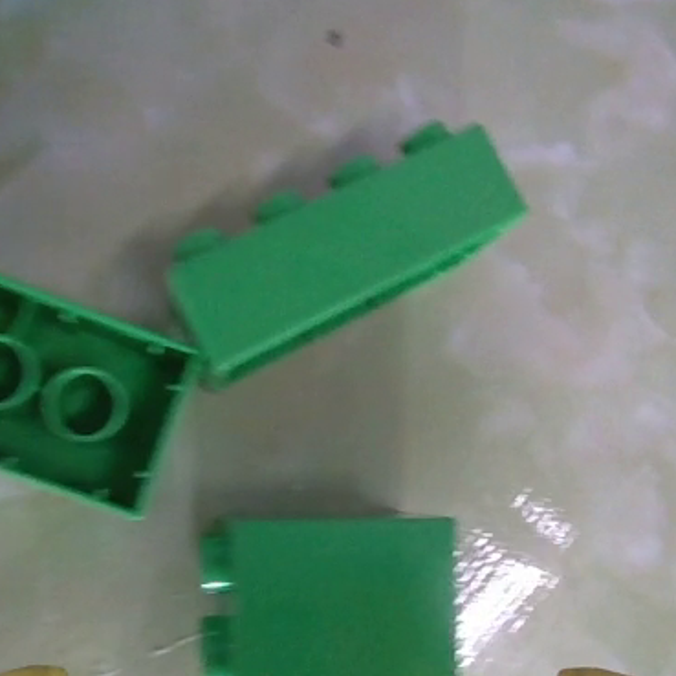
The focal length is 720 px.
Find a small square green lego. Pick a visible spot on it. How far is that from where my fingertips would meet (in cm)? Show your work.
Where the fingertips would meet: pixel (310, 658), depth ≈ 9.5 cm
Small square green lego: pixel (339, 616), depth ≈ 12.0 cm
Forward = object depth - fingertip depth = 12.0 - 9.5 = 2.5 cm
Right of the fingertips ≈ 0.5 cm
Down from the fingertips ≈ 0.1 cm
Total distance = sqrt(forward^2 + right^2 + down^2) = sqrt(2.5^2 + 0.5^2 + 0.1^2) = 2.6 cm
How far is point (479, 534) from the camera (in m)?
0.16
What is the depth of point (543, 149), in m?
0.17
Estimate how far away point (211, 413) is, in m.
0.15
